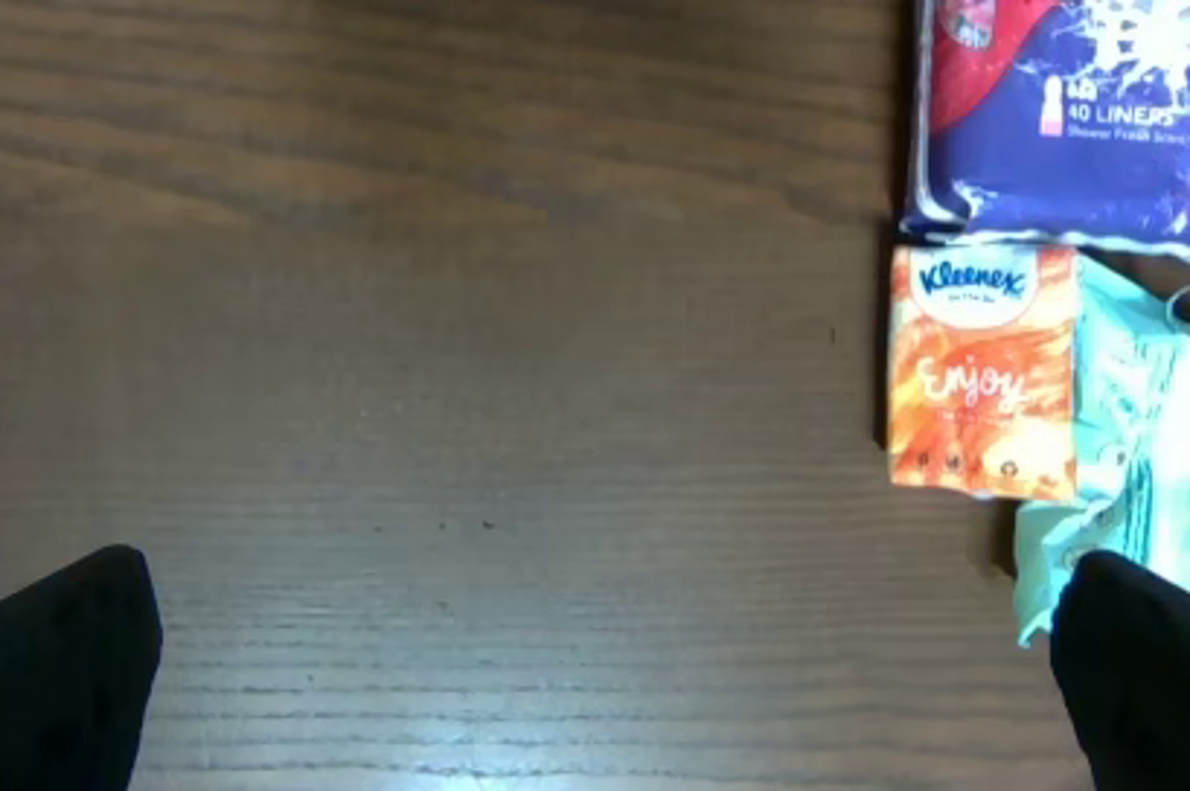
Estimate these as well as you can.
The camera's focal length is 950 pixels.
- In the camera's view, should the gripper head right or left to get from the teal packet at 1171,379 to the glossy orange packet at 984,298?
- Left
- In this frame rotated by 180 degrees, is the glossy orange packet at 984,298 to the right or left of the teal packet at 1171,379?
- Right
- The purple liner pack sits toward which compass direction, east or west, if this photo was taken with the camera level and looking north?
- East
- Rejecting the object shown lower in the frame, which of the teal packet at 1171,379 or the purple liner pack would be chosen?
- The purple liner pack
